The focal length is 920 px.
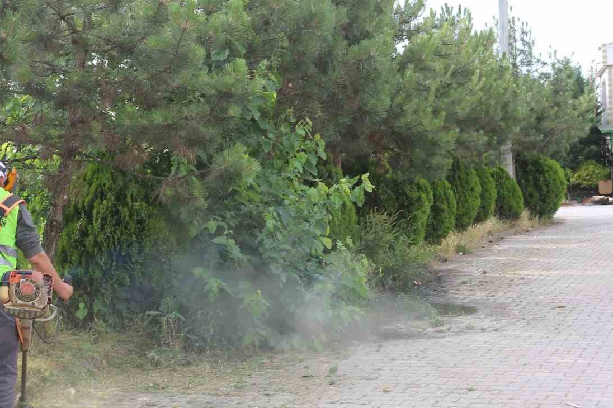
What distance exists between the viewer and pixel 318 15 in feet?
27.3

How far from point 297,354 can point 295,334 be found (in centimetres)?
22

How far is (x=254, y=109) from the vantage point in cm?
778

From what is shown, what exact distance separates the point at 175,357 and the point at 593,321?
15.0 feet

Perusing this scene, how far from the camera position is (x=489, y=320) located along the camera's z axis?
1013 centimetres

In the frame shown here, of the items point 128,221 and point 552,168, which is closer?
point 128,221

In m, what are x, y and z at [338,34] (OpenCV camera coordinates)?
(0.32, -1.71, 9.32)

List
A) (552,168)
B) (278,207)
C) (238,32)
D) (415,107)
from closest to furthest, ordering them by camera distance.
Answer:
(238,32) < (278,207) < (415,107) < (552,168)

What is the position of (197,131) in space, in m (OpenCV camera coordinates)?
(-0.82, -0.54, 6.93)

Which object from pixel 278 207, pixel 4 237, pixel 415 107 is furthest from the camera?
pixel 415 107

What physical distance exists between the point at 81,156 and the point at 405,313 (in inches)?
173

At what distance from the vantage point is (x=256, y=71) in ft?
25.2

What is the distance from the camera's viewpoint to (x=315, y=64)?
9.01 m

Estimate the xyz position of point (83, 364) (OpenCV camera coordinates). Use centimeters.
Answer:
(-178, 127, 727)

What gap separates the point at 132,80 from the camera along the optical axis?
672cm

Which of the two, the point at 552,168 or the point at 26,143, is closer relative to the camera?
the point at 26,143

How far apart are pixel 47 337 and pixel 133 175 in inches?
61.6

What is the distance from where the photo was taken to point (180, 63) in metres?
6.43

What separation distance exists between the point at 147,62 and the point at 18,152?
230 cm

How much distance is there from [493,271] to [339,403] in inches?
336

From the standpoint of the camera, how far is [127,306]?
8.10 meters

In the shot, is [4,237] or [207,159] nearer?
[4,237]

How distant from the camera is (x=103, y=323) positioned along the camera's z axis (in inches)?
312
